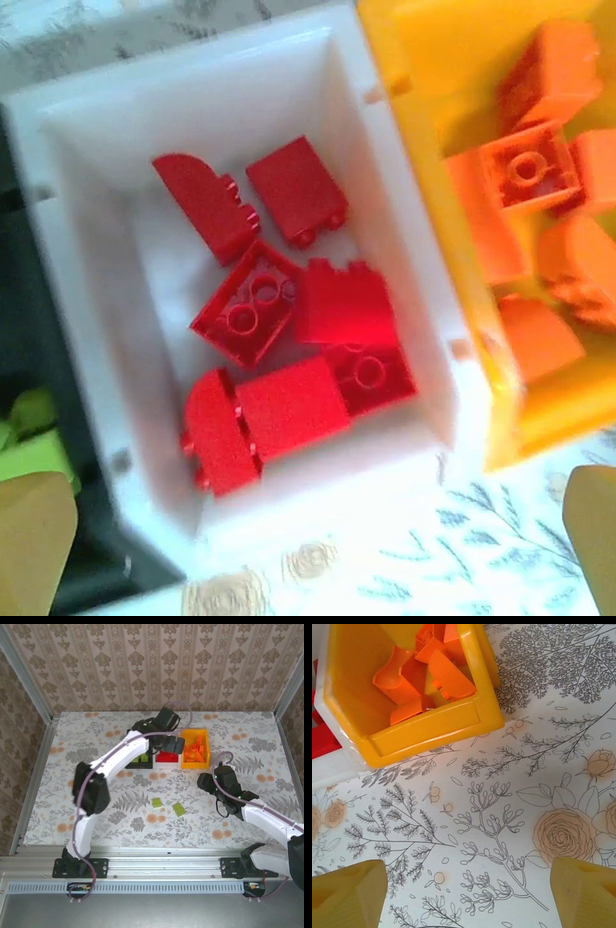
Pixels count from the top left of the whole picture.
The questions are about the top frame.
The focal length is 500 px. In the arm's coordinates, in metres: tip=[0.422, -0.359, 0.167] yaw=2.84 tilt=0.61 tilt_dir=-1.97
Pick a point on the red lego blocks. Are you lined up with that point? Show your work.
Red lego blocks: pixel (279, 324)
Spot straight below the gripper: (301, 439)
Offset right in the image ≈ -0.008 m
Offset up in the image ≈ 0.046 m
Image right, in the arm's axes = (cos(yaw), sin(yaw)) = (cos(2.84), sin(2.84)) = (-0.955, 0.297)
Image up, in the arm's axes = (-sin(yaw), cos(yaw)) = (-0.297, -0.955)
Move = offset right · image right + offset up · image up = -0.008 · (-0.955, 0.297) + 0.046 · (-0.297, -0.955) = (-0.006, -0.046) m
Goal = tip + move = (0.422, -0.359) + (-0.006, -0.046) = (0.416, -0.405) m
Length of the move = √((-0.006)² + (-0.046)²) = 0.046 m
Lined up (within 0.02 m)? 0.046 ≥ 0.02, so no
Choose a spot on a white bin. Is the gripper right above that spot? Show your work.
White bin: pixel (70, 276)
Spot straight below the gripper: (301, 439)
Offset right in the image ≈ -0.072 m
Offset up in the image ≈ 0.054 m
Image right, in the arm's axes = (cos(yaw), sin(yaw)) = (cos(2.84), sin(2.84)) = (-0.955, 0.297)
Image up, in the arm's axes = (-sin(yaw), cos(yaw)) = (-0.297, -0.955)
Move = offset right · image right + offset up · image up = -0.072 · (-0.955, 0.297) + 0.054 · (-0.297, -0.955) = (0.053, -0.073) m
Goal = tip + move = (0.422, -0.359) + (0.053, -0.073) = (0.475, -0.432) m
Length of the move = √(0.053² + (-0.073)²) = 0.090 m
Lined up (within 0.02 m)? 0.090 ≥ 0.02, so no
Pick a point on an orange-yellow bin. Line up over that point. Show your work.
Orange-yellow bin: pixel (435, 77)
Spot straight below the gripper: (301, 439)
Offset right in the image ≈ 0.059 m
Offset up in the image ≈ 0.150 m
Image right, in the arm's axes = (cos(yaw), sin(yaw)) = (cos(2.84), sin(2.84)) = (-0.955, 0.297)
Image up, in the arm's axes = (-sin(yaw), cos(yaw)) = (-0.297, -0.955)
Move = offset right · image right + offset up · image up = 0.059 · (-0.955, 0.297) + 0.150 · (-0.297, -0.955) = (-0.101, -0.126) m
Goal = tip + move = (0.422, -0.359) + (-0.101, -0.126) = (0.321, -0.485) m
Length of the move = √((-0.101)² + (-0.126)²) = 0.161 m
Lined up to begin with (within 0.02 m)? 0.161 ≥ 0.02, so no
